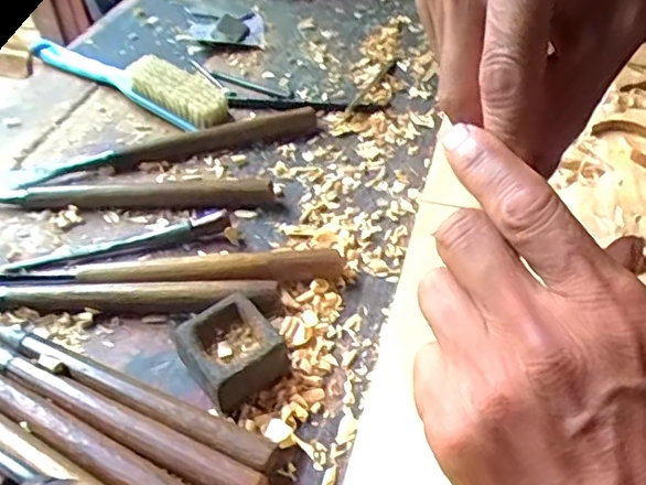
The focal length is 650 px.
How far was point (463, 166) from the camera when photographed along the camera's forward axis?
22.7 cm

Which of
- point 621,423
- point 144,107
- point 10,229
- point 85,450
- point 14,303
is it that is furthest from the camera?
point 144,107

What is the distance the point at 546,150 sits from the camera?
0.242 meters

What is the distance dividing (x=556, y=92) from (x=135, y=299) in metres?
0.255

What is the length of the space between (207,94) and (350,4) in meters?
0.259

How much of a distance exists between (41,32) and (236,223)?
3.572ft

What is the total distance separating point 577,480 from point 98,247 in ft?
1.075

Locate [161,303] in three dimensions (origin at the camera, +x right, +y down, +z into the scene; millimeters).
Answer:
(-95, 36, 379)

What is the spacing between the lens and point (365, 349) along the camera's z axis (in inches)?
14.47

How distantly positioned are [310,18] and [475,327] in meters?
0.527

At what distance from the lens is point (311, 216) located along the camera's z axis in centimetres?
44.5

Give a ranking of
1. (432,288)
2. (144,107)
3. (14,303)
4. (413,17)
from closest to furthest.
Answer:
(432,288), (14,303), (144,107), (413,17)

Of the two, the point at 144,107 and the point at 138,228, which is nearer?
the point at 138,228

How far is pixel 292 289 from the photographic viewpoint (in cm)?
39.8

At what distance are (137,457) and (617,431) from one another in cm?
21.6

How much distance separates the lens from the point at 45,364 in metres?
0.344

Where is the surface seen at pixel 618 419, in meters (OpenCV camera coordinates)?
(0.084, 0.050, 0.182)

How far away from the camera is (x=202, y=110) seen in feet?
1.624

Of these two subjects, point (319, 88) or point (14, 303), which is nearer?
point (14, 303)

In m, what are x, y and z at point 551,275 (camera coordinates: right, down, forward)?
(0.071, 0.010, 0.201)

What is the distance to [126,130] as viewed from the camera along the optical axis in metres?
0.513

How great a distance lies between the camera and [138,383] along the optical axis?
0.336 meters

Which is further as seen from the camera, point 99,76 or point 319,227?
point 99,76
